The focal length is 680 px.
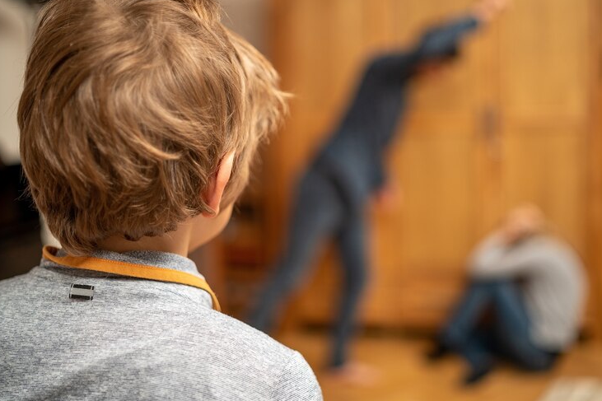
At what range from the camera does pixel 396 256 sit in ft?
11.2

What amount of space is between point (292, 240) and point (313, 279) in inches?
24.2

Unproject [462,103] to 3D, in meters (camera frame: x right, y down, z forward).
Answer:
(0.78, -0.47, 3.26)

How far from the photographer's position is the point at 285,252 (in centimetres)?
309

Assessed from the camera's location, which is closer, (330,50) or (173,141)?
(173,141)

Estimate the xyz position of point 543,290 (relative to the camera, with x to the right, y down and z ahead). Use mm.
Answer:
(1097, 407, 3036)

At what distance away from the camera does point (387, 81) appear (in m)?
3.03

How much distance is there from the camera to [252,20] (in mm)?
3944

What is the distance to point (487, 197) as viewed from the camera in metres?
3.27

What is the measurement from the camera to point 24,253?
144cm

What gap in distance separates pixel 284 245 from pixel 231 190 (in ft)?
9.09

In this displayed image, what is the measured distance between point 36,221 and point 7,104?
134cm

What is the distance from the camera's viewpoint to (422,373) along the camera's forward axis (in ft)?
9.70

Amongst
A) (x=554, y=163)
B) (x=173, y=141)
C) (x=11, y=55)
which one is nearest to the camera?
(x=173, y=141)

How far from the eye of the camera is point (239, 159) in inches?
28.8

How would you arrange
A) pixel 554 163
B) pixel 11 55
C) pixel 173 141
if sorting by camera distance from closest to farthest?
pixel 173 141
pixel 11 55
pixel 554 163

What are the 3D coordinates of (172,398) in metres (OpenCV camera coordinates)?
(-0.11, 0.17, 0.59)

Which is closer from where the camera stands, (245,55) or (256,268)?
(245,55)

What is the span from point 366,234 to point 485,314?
83 cm

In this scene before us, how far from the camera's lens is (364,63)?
333 centimetres

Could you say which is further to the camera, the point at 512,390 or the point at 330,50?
the point at 330,50

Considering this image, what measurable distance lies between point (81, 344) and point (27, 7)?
2307 mm

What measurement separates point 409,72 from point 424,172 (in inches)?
21.5
